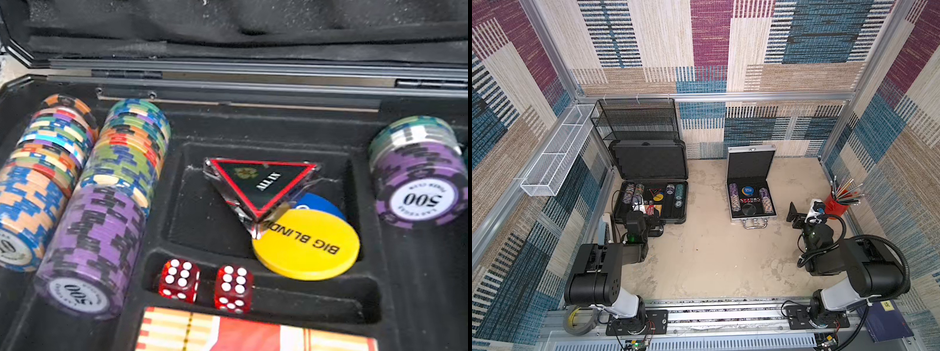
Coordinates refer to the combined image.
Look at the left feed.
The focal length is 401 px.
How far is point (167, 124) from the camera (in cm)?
22.4
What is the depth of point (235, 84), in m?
0.213
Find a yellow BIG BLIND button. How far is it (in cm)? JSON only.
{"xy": [306, 243], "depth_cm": 18.0}
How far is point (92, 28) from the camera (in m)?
0.221
